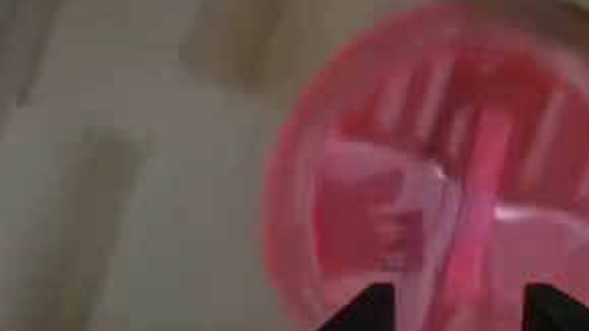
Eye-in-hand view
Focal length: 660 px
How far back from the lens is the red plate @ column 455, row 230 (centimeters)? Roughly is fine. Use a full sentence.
The red plate @ column 455, row 230 appears at a camera distance of 24 centimetres.
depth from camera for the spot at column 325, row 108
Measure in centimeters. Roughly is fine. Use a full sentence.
The z-distance from the camera to the spot at column 325, row 108 is 24 centimetres.
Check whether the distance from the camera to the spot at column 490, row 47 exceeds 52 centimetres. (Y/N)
N
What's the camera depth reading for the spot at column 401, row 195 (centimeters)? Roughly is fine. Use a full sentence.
The camera is separated from the spot at column 401, row 195 by 24 centimetres.
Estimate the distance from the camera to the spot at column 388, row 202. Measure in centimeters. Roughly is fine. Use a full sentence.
The image puts the spot at column 388, row 202 at a depth of 24 centimetres.
